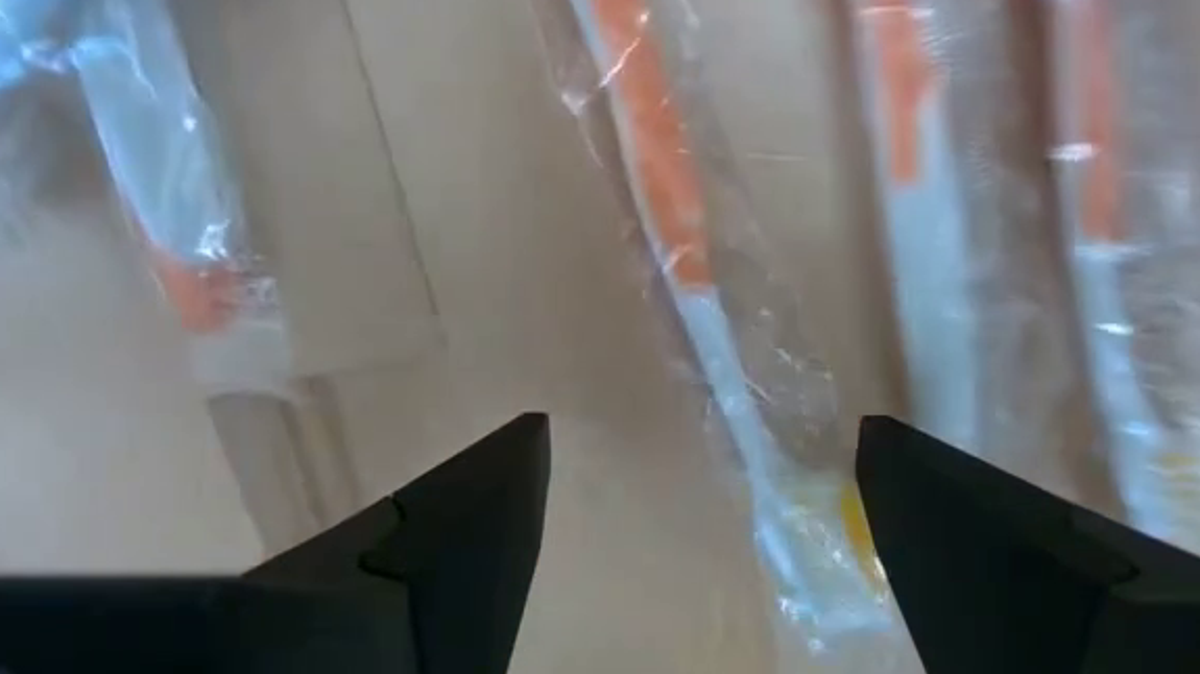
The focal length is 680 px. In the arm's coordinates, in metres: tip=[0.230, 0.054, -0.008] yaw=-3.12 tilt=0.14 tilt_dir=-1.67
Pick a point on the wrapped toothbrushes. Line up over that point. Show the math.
Wrapped toothbrushes: at (693, 261)
Going straight down, the gripper lands at: (702, 424)
Error right in the image ≈ -0.002 m
Error up in the image ≈ 0.028 m
Image right, in the arm's axes = (cos(yaw), sin(yaw)) = (cos(-3.12), sin(-3.12)) = (-1.000, -0.022)
Image up, in the arm's axes = (-sin(yaw), cos(yaw)) = (0.022, -1.000)
Move = error right × image right + error up × image up = -0.002 × (-1.000, -0.022) + 0.028 × (0.022, -1.000) = (0.003, -0.028) m
Target = tip + move = (0.230, 0.054) + (0.003, -0.028) = (0.233, 0.026) m
Length of the move = √(0.003² + (-0.028)²) = 0.028 m
Already lined up (within 0.02 m)? 0.028 ≥ 0.02, so no
